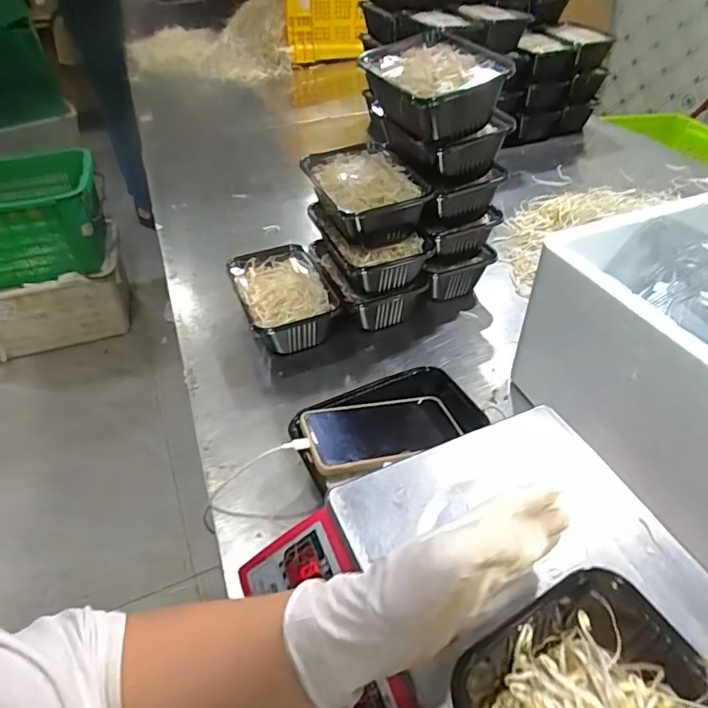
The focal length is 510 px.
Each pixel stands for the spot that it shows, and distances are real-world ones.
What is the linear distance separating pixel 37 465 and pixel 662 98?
2.653m

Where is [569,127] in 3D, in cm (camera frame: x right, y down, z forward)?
(49.6, -52.2, 117.9)

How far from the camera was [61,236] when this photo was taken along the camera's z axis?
1.782 meters

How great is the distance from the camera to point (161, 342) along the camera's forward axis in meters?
1.981

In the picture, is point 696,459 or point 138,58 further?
point 138,58

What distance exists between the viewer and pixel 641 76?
205.9 centimetres

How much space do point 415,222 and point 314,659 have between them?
51.6 centimetres

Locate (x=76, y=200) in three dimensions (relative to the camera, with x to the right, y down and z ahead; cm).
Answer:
(-91.3, -50.4, 168.4)

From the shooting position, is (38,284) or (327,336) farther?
(38,284)

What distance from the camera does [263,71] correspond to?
1713 mm

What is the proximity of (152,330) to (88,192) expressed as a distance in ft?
1.852

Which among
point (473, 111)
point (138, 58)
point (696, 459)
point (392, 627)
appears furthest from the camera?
point (138, 58)

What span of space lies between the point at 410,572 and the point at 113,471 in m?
1.599

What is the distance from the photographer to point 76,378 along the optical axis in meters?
1.862

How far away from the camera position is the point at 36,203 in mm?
1637

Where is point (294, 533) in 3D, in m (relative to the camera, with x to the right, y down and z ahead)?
(-0.049, 0.150, 0.427)

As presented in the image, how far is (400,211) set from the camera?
595 millimetres

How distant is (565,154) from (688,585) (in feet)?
3.433

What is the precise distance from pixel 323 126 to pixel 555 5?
60.2cm

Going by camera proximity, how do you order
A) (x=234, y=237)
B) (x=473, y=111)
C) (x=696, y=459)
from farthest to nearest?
1. (x=234, y=237)
2. (x=473, y=111)
3. (x=696, y=459)

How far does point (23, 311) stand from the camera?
1825 mm

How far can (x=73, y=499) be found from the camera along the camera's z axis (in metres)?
1.545
